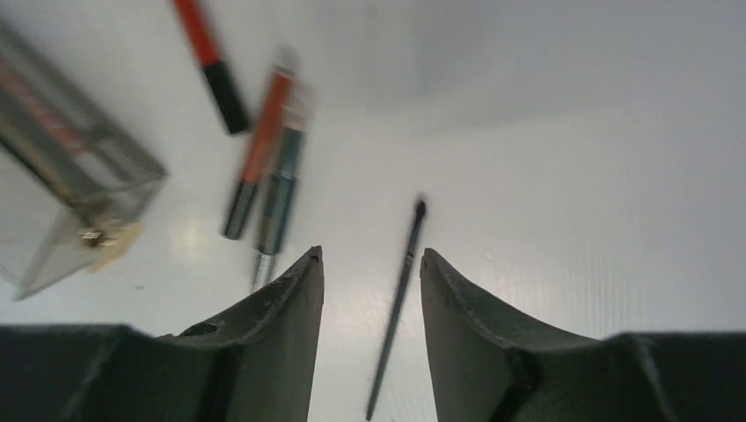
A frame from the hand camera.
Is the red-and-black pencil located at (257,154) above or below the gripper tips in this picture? above
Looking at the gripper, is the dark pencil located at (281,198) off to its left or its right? left
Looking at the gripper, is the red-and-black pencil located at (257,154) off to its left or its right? left
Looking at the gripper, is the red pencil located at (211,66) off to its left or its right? left
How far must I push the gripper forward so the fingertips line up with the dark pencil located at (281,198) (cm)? around 5.5 centimeters
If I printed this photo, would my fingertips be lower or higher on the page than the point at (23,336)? higher
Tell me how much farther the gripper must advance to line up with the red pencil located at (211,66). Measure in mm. around 99 millimeters
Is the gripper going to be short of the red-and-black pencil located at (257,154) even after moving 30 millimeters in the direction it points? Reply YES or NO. YES
